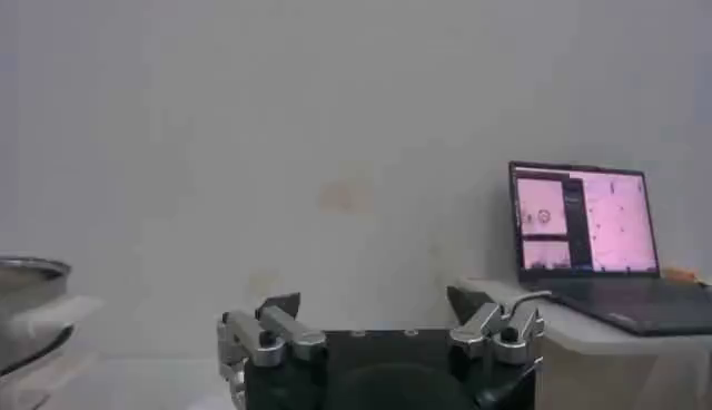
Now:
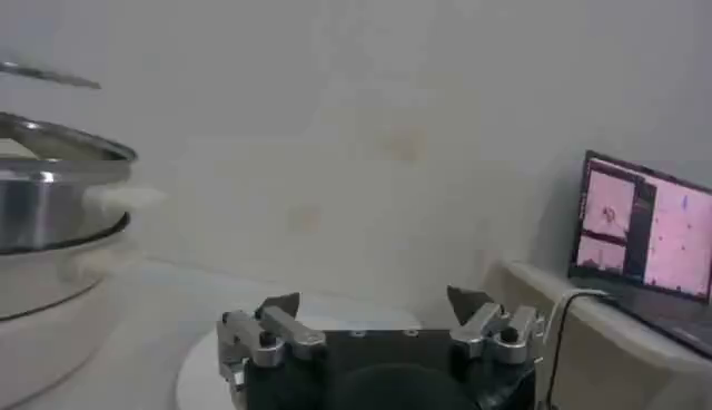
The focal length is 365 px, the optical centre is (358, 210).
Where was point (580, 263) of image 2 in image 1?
[528, 266]
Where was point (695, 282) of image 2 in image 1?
[643, 259]
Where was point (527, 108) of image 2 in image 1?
[446, 136]
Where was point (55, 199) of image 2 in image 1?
out of view
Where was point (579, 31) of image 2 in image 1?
[474, 60]
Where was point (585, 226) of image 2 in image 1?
[524, 231]
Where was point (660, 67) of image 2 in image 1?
[555, 74]
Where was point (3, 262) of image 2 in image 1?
out of view
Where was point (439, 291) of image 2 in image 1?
[408, 323]
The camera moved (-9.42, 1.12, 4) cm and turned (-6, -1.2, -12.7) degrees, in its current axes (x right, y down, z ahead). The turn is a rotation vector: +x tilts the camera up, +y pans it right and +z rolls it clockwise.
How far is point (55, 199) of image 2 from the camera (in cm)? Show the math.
In image 1: out of view, so can't triangulate
Depth by eye ≈ 29.0 cm
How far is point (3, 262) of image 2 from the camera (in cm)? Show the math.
In image 1: out of view, so can't triangulate
Depth by eye ≈ 27.1 cm
